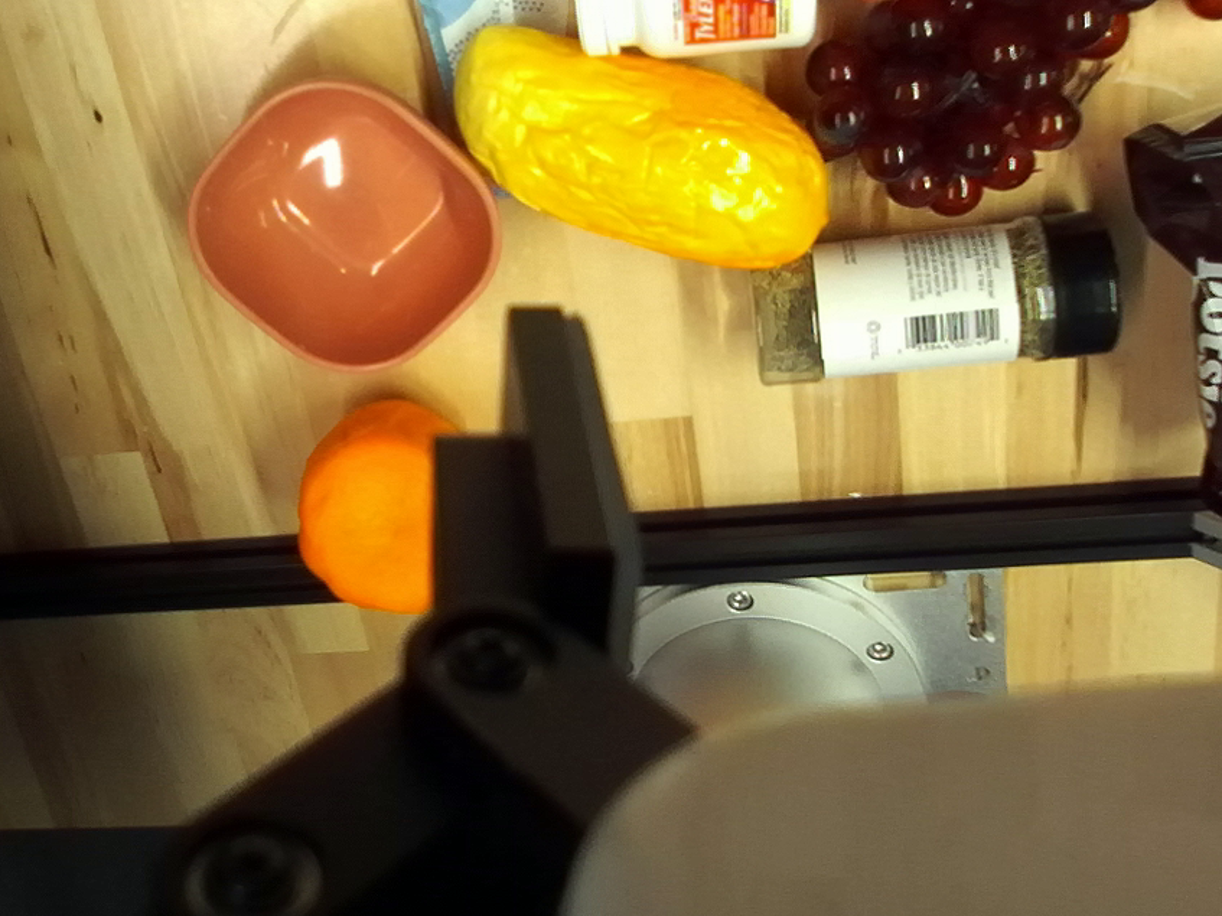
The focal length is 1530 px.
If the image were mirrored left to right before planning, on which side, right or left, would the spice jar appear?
left
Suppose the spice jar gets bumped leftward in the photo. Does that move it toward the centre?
yes
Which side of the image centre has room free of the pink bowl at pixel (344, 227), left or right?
right
